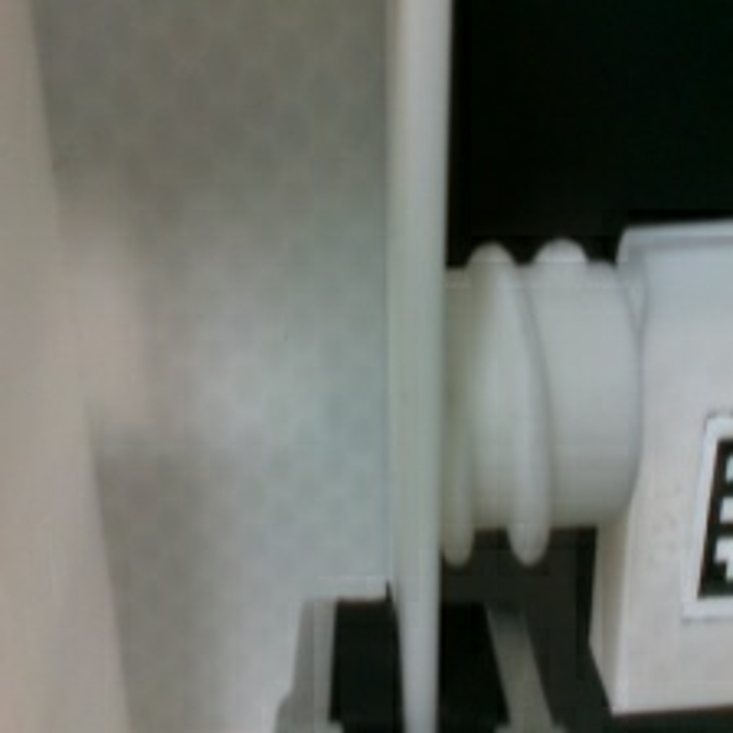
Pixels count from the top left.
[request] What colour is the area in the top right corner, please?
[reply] Black, or very dark
[request] Find the distance between the partial tag at pixel 715,515 and the camera. A rough figure will do. Answer in a sentence.
[reply] From the lens, the partial tag at pixel 715,515 is about 9cm away.
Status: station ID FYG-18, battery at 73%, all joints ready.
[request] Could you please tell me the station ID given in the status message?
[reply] FYG-18
[request] Taking 5cm as the threshold, is point 554,531 beyond it from the camera? Answer yes or no.
[reply] Yes.
[request] what's the real distance point 584,584 to the partial tag at pixel 715,515
A rough figure will do. Answer in a sentence.
[reply] The vector from point 584,584 to the partial tag at pixel 715,515 has a length of 3cm.
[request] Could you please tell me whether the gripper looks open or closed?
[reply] Nearly closed, around a thin upright edge
[request] distance point 607,37 and point 626,531
A rough figure will do. Answer in a sentence.
[reply] The actual distance between point 607,37 and point 626,531 is close to 5cm.
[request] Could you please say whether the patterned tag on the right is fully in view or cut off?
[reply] The tag is cut off by the right edge of the photo.
